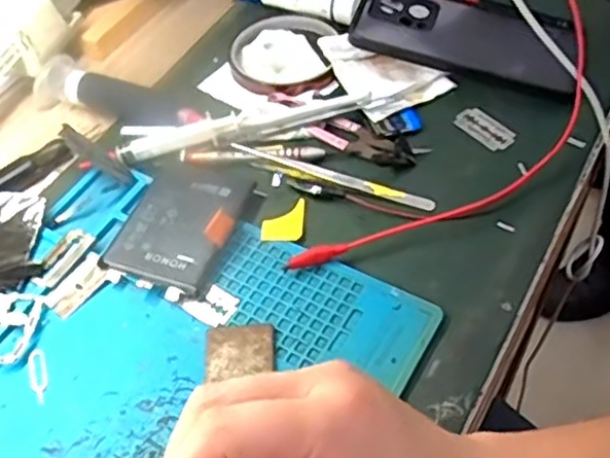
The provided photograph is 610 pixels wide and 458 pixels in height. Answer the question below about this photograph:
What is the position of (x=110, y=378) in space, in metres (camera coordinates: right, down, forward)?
(-0.103, 0.080, 0.371)

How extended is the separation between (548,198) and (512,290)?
74mm

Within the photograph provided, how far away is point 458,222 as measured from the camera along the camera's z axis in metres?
0.41

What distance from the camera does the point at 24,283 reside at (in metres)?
0.41

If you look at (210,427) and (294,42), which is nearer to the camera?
(210,427)

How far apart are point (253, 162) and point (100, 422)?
0.618ft

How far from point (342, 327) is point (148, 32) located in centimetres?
30.6

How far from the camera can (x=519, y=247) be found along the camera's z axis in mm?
412

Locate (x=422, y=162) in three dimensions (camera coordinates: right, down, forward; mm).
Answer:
(76, -43, 451)

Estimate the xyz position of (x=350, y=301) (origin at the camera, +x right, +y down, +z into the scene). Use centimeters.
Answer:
(2.6, 4.1, 39.1)

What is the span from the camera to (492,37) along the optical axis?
20.30 inches

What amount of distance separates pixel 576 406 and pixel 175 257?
892 millimetres

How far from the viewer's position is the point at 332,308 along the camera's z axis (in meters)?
0.39

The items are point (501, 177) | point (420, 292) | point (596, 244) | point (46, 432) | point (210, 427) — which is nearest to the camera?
point (210, 427)

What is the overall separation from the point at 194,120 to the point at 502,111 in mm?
208

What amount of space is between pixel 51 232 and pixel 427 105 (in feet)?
0.85

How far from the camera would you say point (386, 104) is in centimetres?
47.9

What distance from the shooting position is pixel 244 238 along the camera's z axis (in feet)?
1.39

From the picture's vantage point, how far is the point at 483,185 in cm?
43.7

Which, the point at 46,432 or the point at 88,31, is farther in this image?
the point at 88,31

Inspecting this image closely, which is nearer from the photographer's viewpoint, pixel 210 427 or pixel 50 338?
pixel 210 427

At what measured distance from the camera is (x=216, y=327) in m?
0.38

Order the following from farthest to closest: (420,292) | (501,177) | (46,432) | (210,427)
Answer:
1. (501,177)
2. (420,292)
3. (46,432)
4. (210,427)
